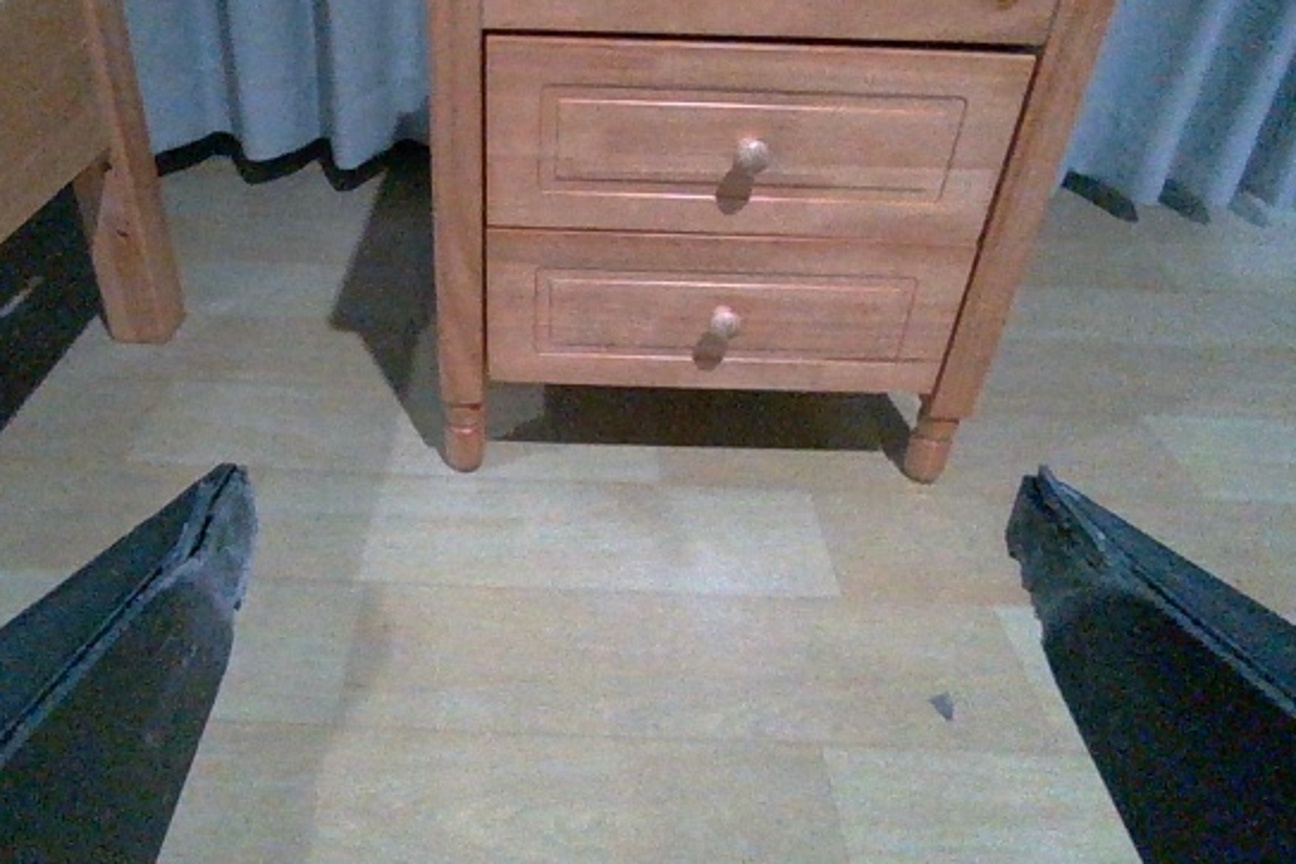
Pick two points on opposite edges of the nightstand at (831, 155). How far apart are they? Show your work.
Physical size: about 42.2 cm
Edges: (433, 145), (1059, 161)
Size in the image = sqrt((1059 - 433)^2 + (161 - 145)^2) = 626 px
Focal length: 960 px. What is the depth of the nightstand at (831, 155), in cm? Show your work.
Depth = focal length * physical size / size in the image = 960 * 42.2 / 626 = 64.7 cm
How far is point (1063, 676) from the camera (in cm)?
9.3
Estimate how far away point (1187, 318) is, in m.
1.060
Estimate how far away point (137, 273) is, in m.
0.906
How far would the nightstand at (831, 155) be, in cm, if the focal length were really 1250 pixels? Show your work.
Depth = focal length * physical size / size in the image = 1250 * 42.2 / 626 = 84.3 cm
